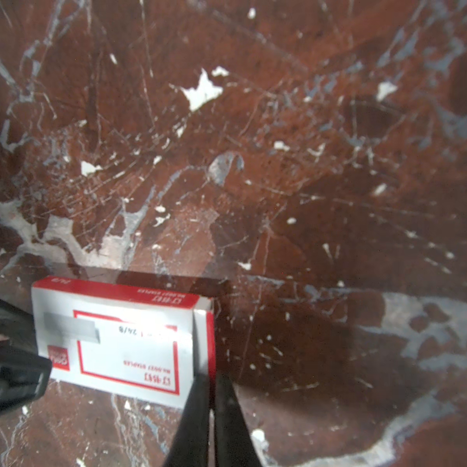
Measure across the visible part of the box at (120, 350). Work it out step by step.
Actual span: about 4.0 cm
Opposite edges: (115, 393), (129, 286)
Span in the image = sqrt((129 - 115)^2 + (393 - 286)^2) = 108 px
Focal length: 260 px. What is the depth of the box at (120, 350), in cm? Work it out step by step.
Depth = focal length * actual span / span in the image = 260 * 4.0 / 108 = 9.6 cm
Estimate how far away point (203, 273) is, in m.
0.096
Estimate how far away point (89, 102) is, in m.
0.094
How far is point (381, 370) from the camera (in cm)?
8.7
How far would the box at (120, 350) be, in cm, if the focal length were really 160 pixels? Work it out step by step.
Depth = focal length * actual span / span in the image = 160 * 4.0 / 108 = 5.9 cm
